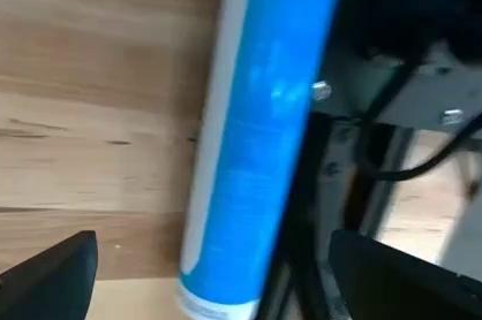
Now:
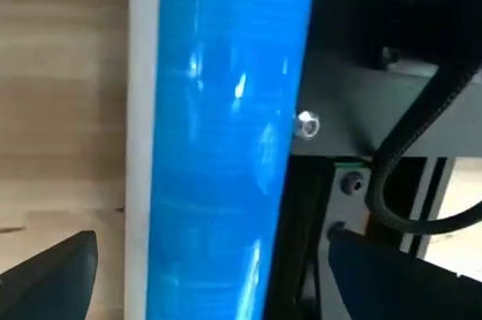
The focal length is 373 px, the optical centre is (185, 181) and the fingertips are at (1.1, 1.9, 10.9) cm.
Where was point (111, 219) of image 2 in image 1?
[183, 145]
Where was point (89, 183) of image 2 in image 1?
[172, 118]
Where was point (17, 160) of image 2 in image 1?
[132, 96]
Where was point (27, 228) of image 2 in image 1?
[132, 143]
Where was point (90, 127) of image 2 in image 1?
[176, 79]
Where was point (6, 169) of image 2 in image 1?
[125, 101]
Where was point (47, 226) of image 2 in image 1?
[145, 144]
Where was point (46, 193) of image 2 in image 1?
[146, 121]
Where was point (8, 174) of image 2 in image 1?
[126, 105]
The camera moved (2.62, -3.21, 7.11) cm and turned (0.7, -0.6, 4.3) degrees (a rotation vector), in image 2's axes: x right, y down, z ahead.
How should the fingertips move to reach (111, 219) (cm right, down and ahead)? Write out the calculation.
Match in image 1: (183, 145)
Lens distortion: small
With the camera's turn undone = (183, 145) rotated by (-0.7, 0.6, -4.3) degrees = (184, 150)
Parallax in x = 184 - 111 = 73 px
Pixels from centre = 184 - 185 = -1 px
Depth = (focal length · move right - pixels from centre · move ahead) / parallax = (373 · 2.62 - (-1) · 7.11) / 73 = (977.26 - (-7.11)) / 73 = 984.37 / 73 = 13.5 cm
Right of the camera = (x - centre x) · depth / focal length = (111 - 185) · 13.5 / 373 = -2.7 cm
Down from the camera = (y - centre y) · depth / focal length = (219 - 181) · 13.5 / 373 = 1.4 cm
Offset = (right, down, depth) - fingertips = (-2.7, 1.4, 13.5) - (1.1, 1.9, 10.9) = (-3.8, -0.5, 2.6) cm
Would the fingertips close on that exact spot? no
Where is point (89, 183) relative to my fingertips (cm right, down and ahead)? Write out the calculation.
Match in image 1: (172, 118)
Lens distortion: small
With the camera's turn undone = (172, 118) rotated by (-0.7, 0.6, -4.3) degrees = (171, 124)
Parallax in x = 171 - 89 = 82 px
Pixels from centre = 171 - 185 = -14 px
Depth = (focal length · move right - pixels from centre · move ahead) / parallax = (373 · 2.62 - (-14) · 7.11) / 82 = (977.26 - (-99.54)) / 82 = 1076.8 / 82 = 13.1 cm
Right of the camera = (x - centre x) · depth / focal length = (89 - 185) · 13.1 / 373 = -3.4 cm
Down from the camera = (y - centre y) · depth / focal length = (183 - 181) · 13.1 / 373 = 0.1 cm
Offset = (right, down, depth) - fingertips = (-3.4, 0.1, 13.1) - (1.1, 1.9, 10.9) = (-4.5, -1.8, 2.2) cm
Would the fingertips close on that exact spot? no
